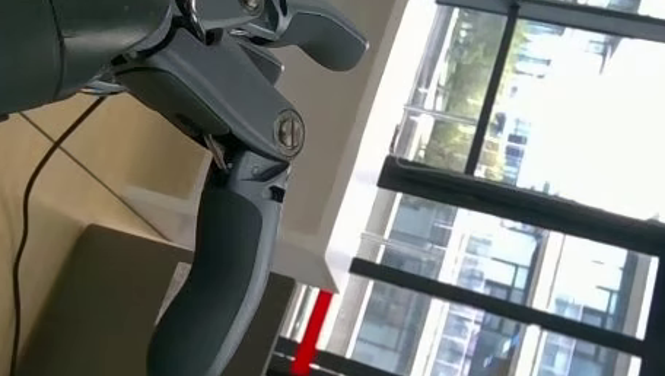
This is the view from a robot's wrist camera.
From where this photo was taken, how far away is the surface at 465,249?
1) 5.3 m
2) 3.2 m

2

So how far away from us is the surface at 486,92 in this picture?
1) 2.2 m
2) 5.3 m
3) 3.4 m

3

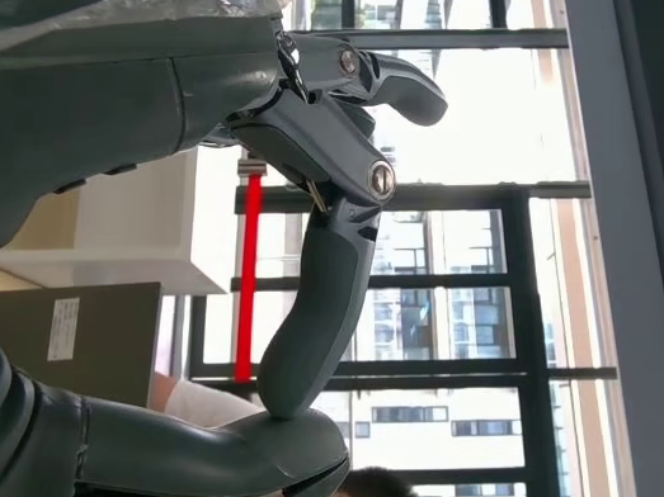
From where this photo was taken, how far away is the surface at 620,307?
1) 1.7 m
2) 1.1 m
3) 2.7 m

3

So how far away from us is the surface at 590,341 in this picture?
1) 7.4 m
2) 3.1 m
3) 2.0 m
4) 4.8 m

2

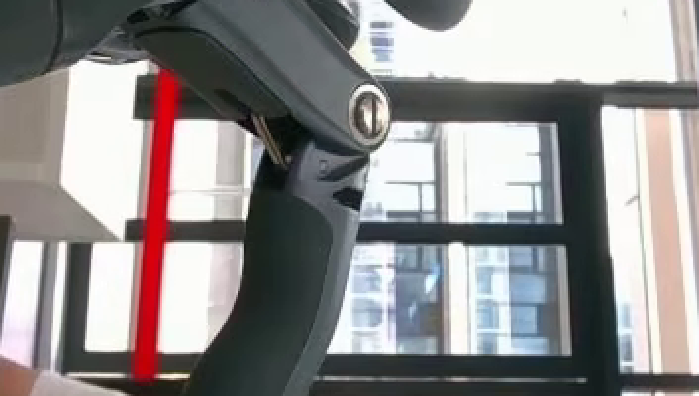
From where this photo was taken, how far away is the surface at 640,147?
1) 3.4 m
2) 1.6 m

1

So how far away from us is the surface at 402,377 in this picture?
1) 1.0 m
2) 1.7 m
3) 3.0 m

3

